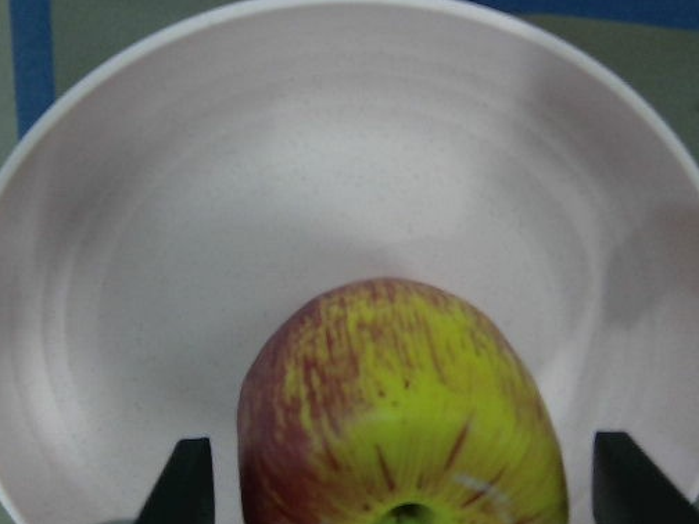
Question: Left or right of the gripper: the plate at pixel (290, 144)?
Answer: My answer: left.

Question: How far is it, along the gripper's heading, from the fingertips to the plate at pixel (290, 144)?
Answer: The plate at pixel (290, 144) is 1.2 cm ahead.

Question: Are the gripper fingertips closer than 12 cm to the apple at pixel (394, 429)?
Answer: yes

